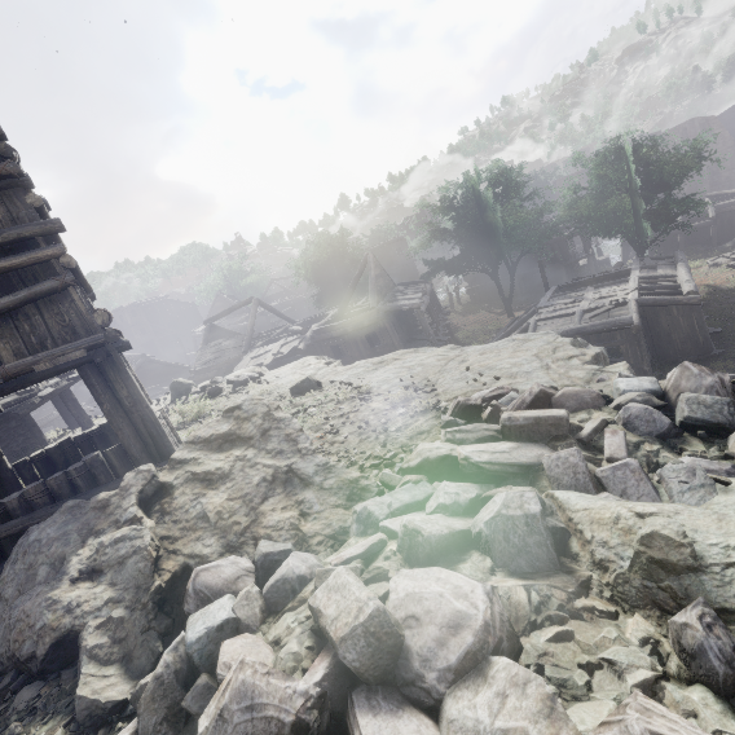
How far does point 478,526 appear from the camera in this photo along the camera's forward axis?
312 cm

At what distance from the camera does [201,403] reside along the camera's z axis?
12320mm

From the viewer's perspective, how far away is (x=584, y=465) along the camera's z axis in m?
3.55

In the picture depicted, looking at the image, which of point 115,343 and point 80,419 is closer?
point 115,343

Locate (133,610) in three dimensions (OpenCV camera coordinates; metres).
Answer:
(-2.19, 2.27, 3.98)

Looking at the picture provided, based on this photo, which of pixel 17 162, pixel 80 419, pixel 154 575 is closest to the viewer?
pixel 154 575

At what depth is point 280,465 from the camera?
15.9ft

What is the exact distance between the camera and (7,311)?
6292 mm

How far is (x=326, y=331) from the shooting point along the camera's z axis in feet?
83.4

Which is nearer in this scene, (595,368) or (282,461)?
(282,461)

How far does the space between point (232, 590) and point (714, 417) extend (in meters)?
4.68

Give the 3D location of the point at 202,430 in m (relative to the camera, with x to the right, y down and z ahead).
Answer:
(-2.31, 0.87, 5.84)

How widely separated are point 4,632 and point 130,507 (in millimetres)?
1636

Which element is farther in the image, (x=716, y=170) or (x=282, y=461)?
(x=716, y=170)

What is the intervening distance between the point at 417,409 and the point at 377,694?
474 cm

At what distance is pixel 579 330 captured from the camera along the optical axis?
1862cm

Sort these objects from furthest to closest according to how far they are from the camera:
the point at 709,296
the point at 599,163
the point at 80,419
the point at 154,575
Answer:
the point at 599,163, the point at 709,296, the point at 80,419, the point at 154,575

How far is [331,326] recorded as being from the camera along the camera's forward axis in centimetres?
2525

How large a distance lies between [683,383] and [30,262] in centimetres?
898

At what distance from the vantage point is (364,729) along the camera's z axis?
6.66ft

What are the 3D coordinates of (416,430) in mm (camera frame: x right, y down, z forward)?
(728, 935, 6242)

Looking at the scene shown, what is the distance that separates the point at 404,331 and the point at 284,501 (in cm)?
2403

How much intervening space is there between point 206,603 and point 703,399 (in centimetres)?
498
